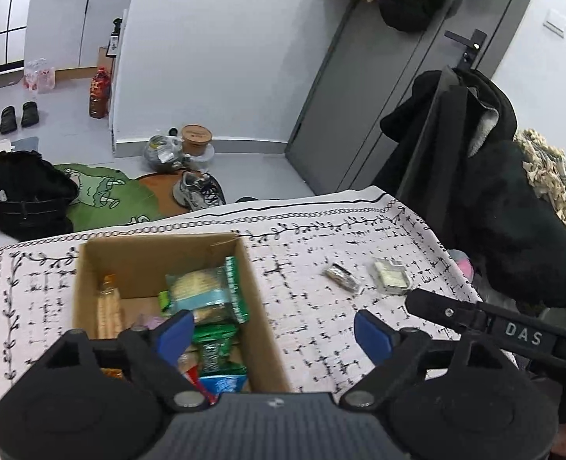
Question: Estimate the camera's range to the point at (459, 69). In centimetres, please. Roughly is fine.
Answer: around 51 centimeters

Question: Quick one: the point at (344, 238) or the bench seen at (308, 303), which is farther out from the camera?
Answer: the point at (344, 238)

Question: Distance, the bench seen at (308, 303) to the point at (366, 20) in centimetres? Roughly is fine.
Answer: around 128 centimeters

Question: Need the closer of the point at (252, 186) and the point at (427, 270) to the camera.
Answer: the point at (427, 270)

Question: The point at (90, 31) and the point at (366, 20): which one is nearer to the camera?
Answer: the point at (366, 20)

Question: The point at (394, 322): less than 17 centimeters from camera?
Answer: no

